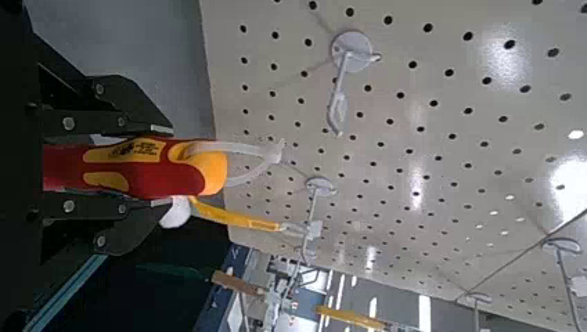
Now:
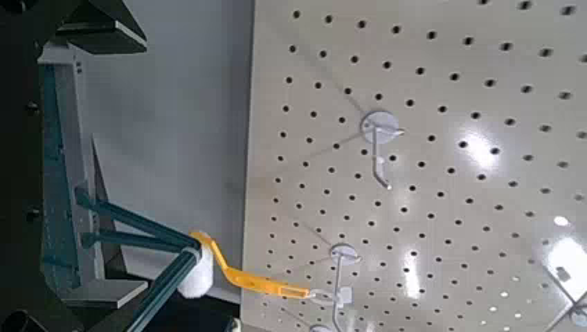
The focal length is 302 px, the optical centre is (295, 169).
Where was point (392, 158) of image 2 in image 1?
[367, 88]
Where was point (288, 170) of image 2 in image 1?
[255, 101]
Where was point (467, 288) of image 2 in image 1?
[443, 220]
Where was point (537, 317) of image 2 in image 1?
[509, 246]
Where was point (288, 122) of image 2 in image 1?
[248, 45]
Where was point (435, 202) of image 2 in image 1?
[414, 137]
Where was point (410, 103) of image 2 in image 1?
[388, 20]
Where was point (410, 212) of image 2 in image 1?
[387, 147]
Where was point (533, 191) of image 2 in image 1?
[525, 127]
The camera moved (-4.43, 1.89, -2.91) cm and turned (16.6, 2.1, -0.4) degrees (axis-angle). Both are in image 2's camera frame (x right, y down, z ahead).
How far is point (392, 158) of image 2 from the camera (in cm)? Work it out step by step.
Match in image 1: (367, 88)
Lens distortion: small
With the camera's turn undone = (367, 88) rotated by (-16.6, -2.1, 0.4) degrees = (353, 178)
Parallax in x = 353 - 392 = -39 px
Pixels from centre = 353 - 295 = 58 px
Depth = (focal length * move right - pixels from centre * move ahead) / parallax = (302 * (-4.43) - 58 * (-2.91)) / (-39) = (-1337.86 - (-168.78)) / (-39) = -1169.08 / (-39) = 30.0 cm
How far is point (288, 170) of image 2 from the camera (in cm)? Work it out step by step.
Match in image 1: (255, 101)
Lens distortion: small
With the camera's turn undone = (255, 101) rotated by (-16.6, -2.1, 0.4) degrees = (245, 189)
Parallax in x = 245 - 288 = -43 px
Pixels from centre = 245 - 295 = -50 px
Depth = (focal length * move right - pixels from centre * move ahead) / parallax = (302 * (-4.43) - (-50) * (-2.91)) / (-43) = (-1337.86 - 145.5) / (-43) = -1483.36 / (-43) = 34.5 cm
